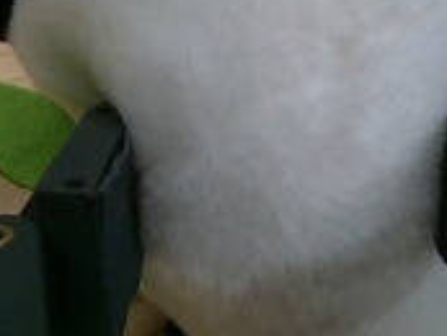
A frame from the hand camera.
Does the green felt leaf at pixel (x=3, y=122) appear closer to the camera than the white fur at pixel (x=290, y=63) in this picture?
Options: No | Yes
No
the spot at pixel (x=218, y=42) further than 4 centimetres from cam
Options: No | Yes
Yes
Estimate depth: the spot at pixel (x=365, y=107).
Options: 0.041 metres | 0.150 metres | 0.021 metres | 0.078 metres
0.078 metres
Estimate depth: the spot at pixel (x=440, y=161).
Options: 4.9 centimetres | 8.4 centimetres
8.4 centimetres
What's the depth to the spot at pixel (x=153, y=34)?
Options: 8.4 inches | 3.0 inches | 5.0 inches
3.0 inches
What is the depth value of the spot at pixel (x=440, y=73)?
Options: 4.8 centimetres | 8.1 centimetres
8.1 centimetres
